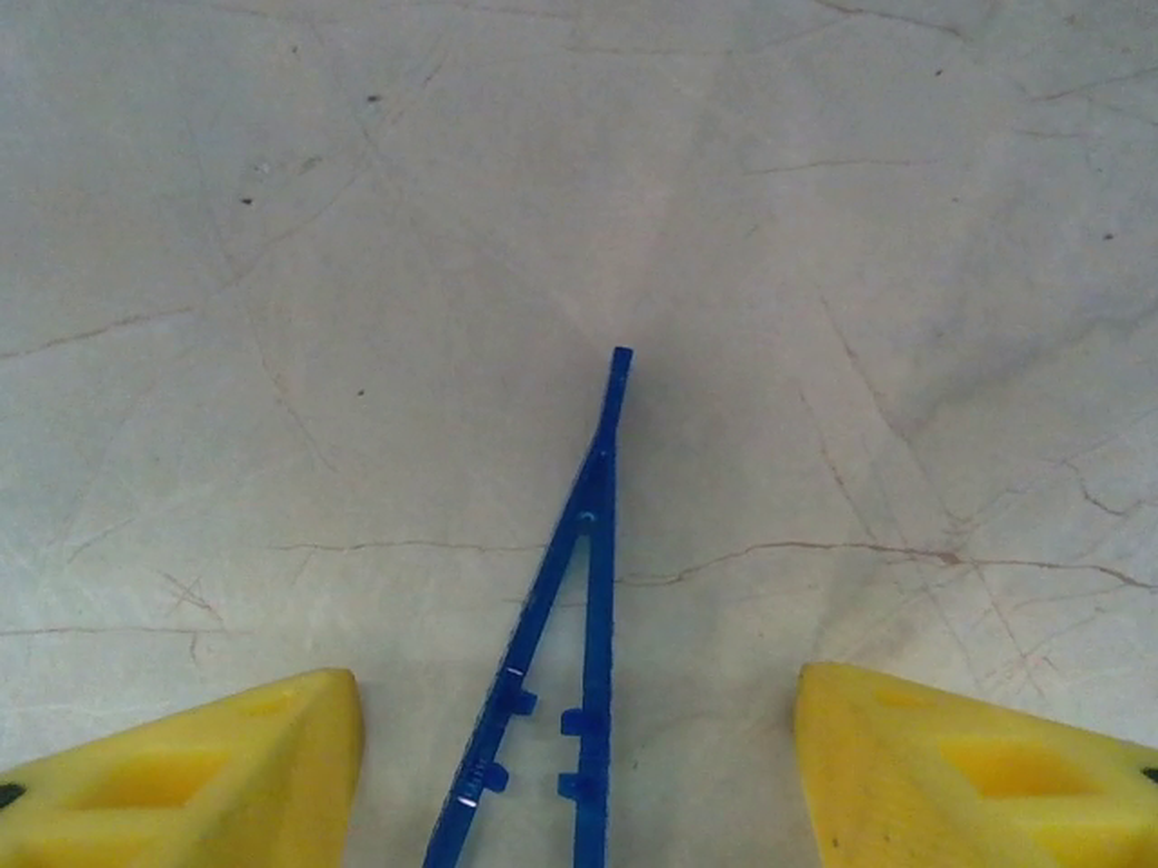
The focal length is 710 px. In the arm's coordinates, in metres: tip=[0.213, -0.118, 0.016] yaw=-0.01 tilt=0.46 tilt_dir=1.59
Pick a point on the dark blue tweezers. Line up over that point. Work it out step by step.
Dark blue tweezers: at (588, 510)
Going straight down, the gripper lands at: (574, 705)
Offset right in the image ≈ 0.003 m
Offset up in the image ≈ 0.025 m
Image right, in the arm's axes = (cos(yaw), sin(yaw)) = (cos(-0.01), sin(-0.01)) = (1.000, -0.010)
Image up, in the arm's axes = (-sin(yaw), cos(yaw)) = (0.010, 1.000)
Move = offset right × image right + offset up × image up = 0.003 × (1.000, -0.010) + 0.025 × (0.010, 1.000) = (0.003, 0.025) m
Target = tip + move = (0.213, -0.118) + (0.003, 0.025) = (0.216, -0.093) m
Distance to move = √(0.003² + 0.025²) = 0.025 m
Already lined up (within 0.02 m)? 0.025 ≥ 0.02, so no
